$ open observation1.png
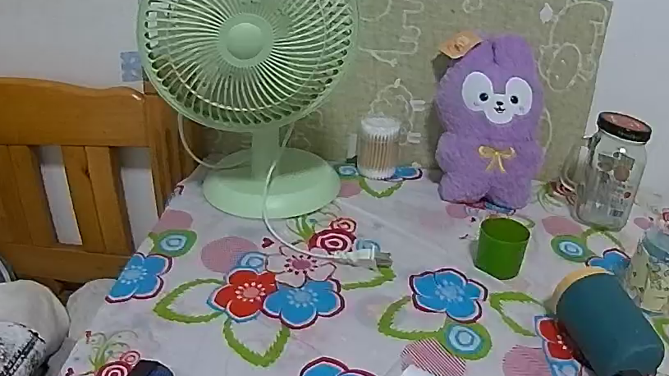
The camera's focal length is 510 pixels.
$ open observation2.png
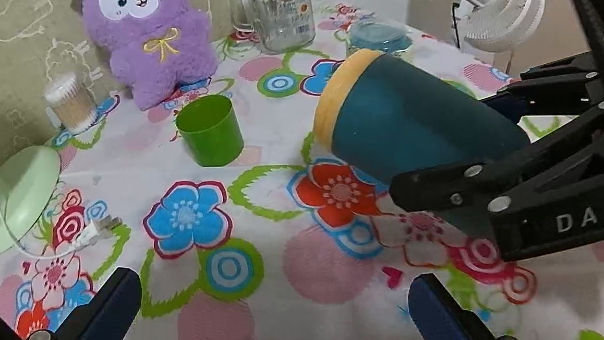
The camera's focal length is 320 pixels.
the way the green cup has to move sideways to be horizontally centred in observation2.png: right.
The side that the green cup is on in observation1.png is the right.
